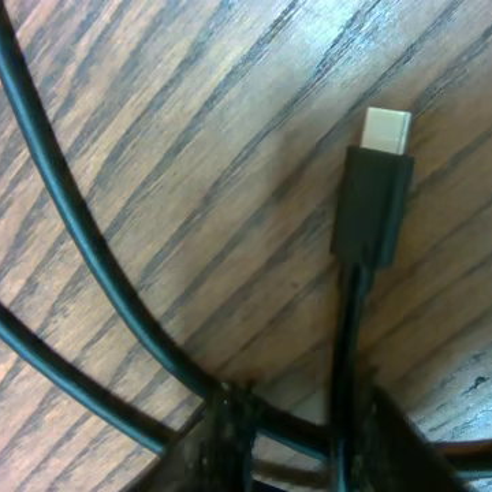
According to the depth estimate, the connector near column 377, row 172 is 7.9 centimetres from the camera.
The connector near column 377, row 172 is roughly 1.2 centimetres across.
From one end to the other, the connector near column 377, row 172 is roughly 2.8 centimetres.
